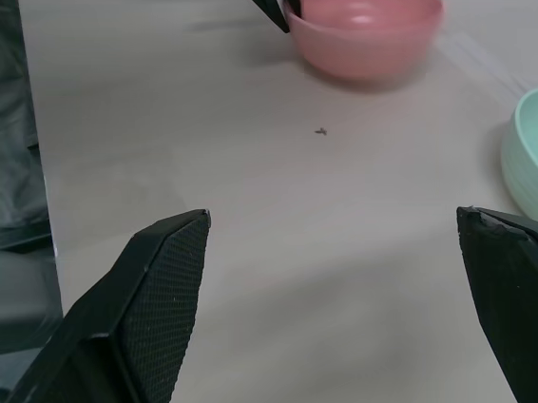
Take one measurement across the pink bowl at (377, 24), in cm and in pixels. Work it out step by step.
Actual size: about 11.7 cm
Endpoints: (288, 20), (437, 28)
Apparent size = sqrt((437 - 288)^2 + (28 - 20)^2) = 149 px
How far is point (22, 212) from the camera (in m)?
0.856
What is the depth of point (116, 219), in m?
0.224
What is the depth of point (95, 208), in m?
0.226
